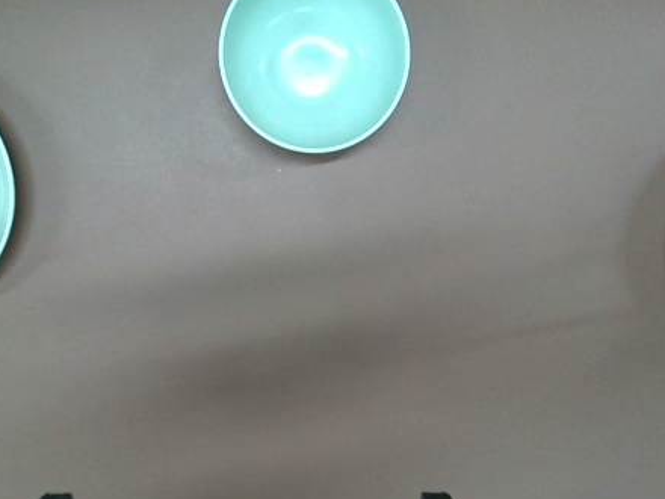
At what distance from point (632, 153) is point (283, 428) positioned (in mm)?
370

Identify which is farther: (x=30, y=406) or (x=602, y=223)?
(x=602, y=223)

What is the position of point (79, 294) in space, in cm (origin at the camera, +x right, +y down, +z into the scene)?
(-20.8, 3.6, 46.5)

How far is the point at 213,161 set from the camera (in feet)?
1.531

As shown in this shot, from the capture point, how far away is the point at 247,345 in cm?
48.5

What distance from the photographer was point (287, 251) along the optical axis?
18.95 inches

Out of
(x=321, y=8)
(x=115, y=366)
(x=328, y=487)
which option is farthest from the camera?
(x=328, y=487)

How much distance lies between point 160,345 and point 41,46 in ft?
0.829

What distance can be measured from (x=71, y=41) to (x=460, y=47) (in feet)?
0.992

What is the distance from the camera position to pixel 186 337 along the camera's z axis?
47.8 cm

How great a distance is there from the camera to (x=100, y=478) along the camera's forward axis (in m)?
0.482

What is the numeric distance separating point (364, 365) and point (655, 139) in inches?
11.88

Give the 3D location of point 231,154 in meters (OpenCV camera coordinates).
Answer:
(-0.081, -0.075, 0.468)

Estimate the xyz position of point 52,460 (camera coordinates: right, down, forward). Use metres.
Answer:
(-0.242, 0.182, 0.476)

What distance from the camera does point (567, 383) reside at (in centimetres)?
52.2

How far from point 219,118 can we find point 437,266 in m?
0.214

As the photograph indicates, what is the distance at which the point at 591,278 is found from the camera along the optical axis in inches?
20.20

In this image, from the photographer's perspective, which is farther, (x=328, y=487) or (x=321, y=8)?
(x=328, y=487)

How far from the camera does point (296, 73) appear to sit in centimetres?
45.6

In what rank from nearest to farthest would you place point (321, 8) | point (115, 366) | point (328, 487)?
point (321, 8), point (115, 366), point (328, 487)

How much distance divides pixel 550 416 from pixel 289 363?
0.237 meters

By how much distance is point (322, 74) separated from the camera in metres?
0.459

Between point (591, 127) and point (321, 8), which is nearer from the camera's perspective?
point (321, 8)
